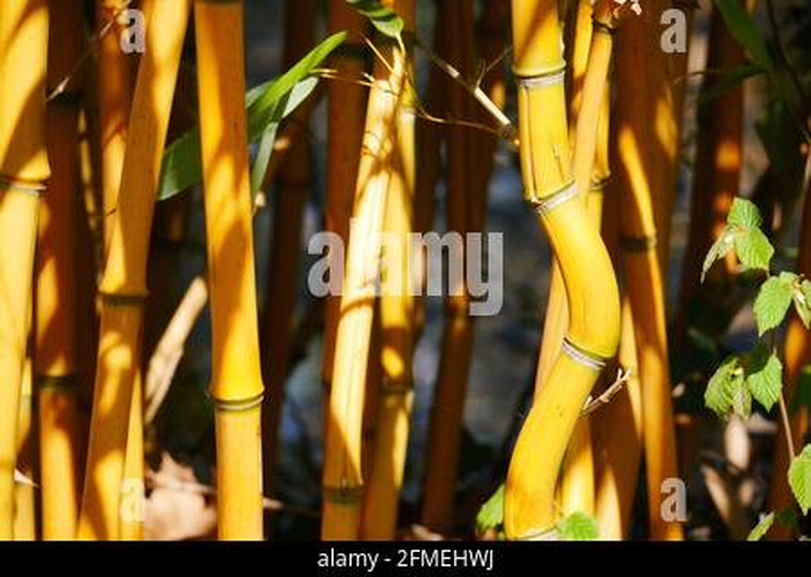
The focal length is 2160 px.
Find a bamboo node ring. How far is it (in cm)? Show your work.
Position in the image: (238, 404)
Opposite edges: (215, 406), (264, 399)
Size in the image = √((264 - 215)² + (406 - 399)²) = 49 px
True size ≈ 3.5 cm
Distance from the camera = focal length × true size / size in the image = 2160 × 3.5 / 49 = 154.3 cm
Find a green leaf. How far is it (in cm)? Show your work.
Position in the image: (258, 119)
Opposite edges: (157, 192), (345, 38)
Size in the image = √((345 - 157)² + (192 - 38)²) = 243 px
True size ≈ 17.9 cm
Distance from the camera = focal length × true size / size in the image = 2160 × 17.9 / 243 = 159.1 cm
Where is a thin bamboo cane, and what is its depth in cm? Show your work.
Position in the image: (393, 330)
Opposite edges: (382, 536), (410, 0)
Size in the image = √((410 - 382)² + (536 - 0)²) = 537 px
True size ≈ 44.3 cm
Distance from the camera = focal length × true size / size in the image = 2160 × 44.3 / 537 = 178.2 cm
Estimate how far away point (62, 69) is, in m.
1.771
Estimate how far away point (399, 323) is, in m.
1.746
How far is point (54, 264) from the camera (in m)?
1.754
